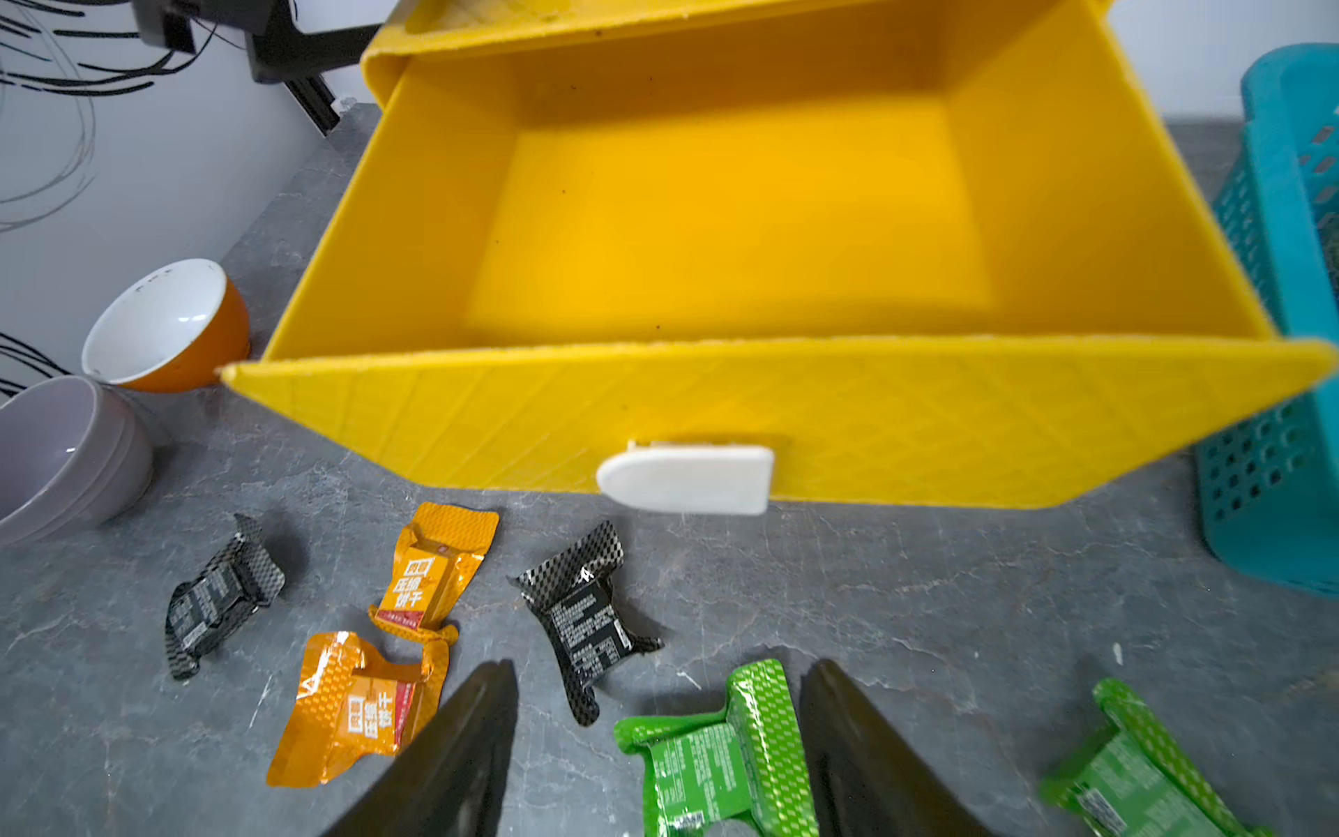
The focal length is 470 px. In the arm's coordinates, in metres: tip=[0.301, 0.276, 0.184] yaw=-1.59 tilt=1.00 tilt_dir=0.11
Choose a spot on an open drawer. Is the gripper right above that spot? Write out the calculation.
Open drawer: at (943, 427)
Where the gripper would land: (722, 700)
Offset right in the image ≈ 0.057 m
Offset up in the image ≈ 0.039 m
Image right, in the arm's axes = (cos(yaw), sin(yaw)) = (cos(-1.59), sin(-1.59)) = (-0.019, -1.000)
Image up, in the arm's axes = (-sin(yaw), cos(yaw)) = (1.000, -0.019)
Move = offset right * image right + offset up * image up = 0.057 * (-0.019, -1.000) + 0.039 * (1.000, -0.019) = (0.038, -0.058) m
Goal = tip + move = (0.301, 0.276) + (0.038, -0.058) = (0.339, 0.218) m
Length of the move = sqrt(0.038^2 + (-0.058)^2) = 0.069 m
Lined up (within 0.02 m)? 0.069 >= 0.02, so no
